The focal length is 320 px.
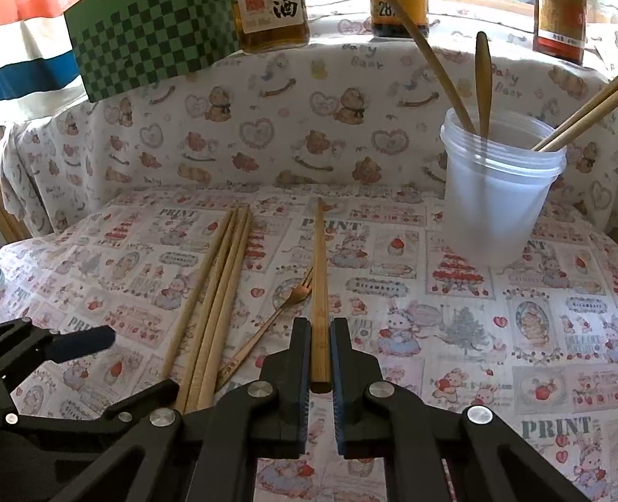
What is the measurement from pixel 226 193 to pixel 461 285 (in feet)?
0.866

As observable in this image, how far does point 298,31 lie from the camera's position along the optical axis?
0.829 feet

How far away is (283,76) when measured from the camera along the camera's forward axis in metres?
0.263

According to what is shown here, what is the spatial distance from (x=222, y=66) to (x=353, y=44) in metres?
0.127

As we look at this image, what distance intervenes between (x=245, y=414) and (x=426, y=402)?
12.8 centimetres

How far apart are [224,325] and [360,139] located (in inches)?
8.25

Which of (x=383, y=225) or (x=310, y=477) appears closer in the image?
(x=310, y=477)

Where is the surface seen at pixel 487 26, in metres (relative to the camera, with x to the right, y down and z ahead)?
(0.210, -0.267, 0.262)

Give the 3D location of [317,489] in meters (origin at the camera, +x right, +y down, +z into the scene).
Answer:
(0.003, 0.120, 0.127)

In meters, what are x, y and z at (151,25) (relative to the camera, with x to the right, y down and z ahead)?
(-0.153, -0.214, 0.218)

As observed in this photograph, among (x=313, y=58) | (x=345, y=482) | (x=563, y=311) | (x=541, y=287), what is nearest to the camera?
(x=345, y=482)

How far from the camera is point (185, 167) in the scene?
0.352m

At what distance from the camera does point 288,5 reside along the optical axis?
231mm

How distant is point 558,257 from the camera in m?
0.216

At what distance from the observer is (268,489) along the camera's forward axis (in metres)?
0.128

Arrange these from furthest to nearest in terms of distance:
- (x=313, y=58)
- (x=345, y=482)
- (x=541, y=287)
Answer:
(x=313, y=58) > (x=541, y=287) > (x=345, y=482)

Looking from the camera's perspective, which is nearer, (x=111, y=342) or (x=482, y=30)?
(x=111, y=342)

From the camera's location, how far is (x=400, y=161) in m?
0.299

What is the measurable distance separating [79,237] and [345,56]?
1.224 ft

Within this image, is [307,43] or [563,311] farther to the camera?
[307,43]

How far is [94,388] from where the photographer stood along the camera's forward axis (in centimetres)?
17.6

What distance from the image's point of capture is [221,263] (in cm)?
26.1

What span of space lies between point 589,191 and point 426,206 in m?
0.209
